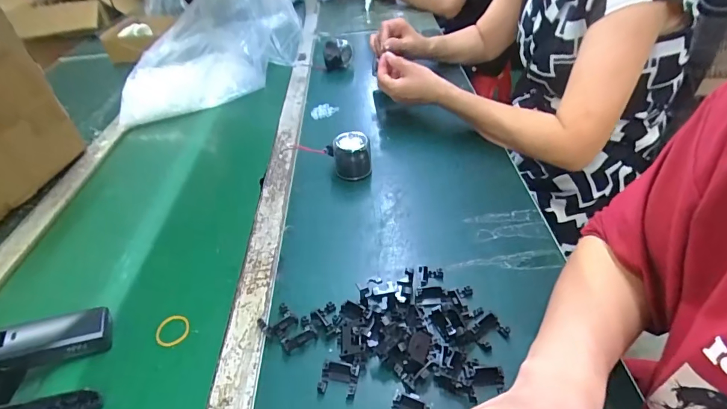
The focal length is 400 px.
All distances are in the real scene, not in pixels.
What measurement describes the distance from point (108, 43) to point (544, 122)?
3.417 ft

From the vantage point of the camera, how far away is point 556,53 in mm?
672

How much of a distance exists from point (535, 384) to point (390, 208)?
320 millimetres

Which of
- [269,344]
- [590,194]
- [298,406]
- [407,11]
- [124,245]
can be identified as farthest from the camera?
[407,11]

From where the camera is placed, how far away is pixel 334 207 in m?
0.58

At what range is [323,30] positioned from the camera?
114.2cm

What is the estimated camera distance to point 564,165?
25.42 inches

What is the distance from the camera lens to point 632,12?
0.53m

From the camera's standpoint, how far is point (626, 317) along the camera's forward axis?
34.0cm

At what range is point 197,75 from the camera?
0.82 m

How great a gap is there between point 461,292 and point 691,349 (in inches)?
8.46

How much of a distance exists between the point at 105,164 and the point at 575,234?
88.2 cm

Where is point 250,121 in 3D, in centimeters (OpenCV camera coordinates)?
(-25.2, -18.6, 89.4)

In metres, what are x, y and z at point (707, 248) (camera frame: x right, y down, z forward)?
(0.226, 0.029, 0.263)

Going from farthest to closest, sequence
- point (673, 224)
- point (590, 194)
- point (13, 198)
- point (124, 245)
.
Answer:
point (590, 194), point (13, 198), point (124, 245), point (673, 224)

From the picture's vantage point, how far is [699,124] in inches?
10.58

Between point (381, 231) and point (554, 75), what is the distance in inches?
17.16

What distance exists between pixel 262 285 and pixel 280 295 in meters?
0.03

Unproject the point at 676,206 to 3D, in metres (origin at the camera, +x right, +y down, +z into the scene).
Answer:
(0.222, 0.001, 0.284)

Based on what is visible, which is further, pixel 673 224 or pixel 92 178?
pixel 92 178

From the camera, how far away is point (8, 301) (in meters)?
0.46

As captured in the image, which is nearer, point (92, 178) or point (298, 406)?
point (298, 406)

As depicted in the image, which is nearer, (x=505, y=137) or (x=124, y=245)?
(x=124, y=245)
